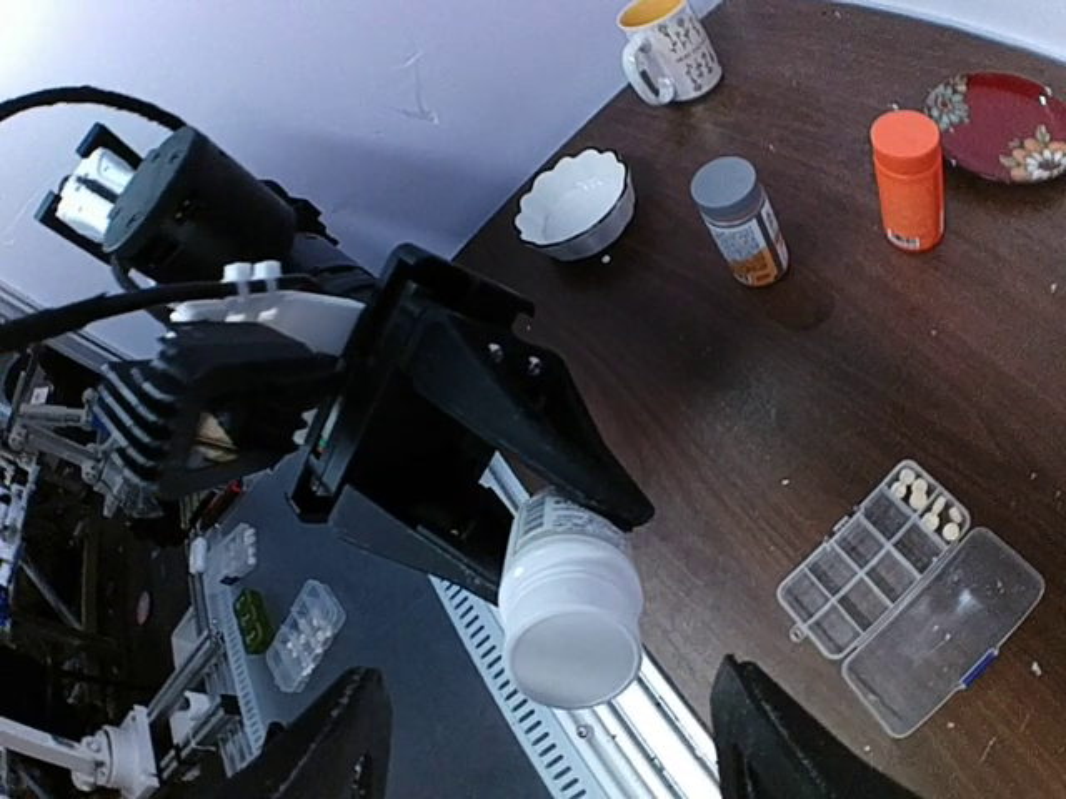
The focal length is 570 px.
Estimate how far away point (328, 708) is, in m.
0.075
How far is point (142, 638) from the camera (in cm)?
256.8
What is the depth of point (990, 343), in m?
0.319
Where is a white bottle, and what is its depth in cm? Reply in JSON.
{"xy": [572, 598], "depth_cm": 10.6}
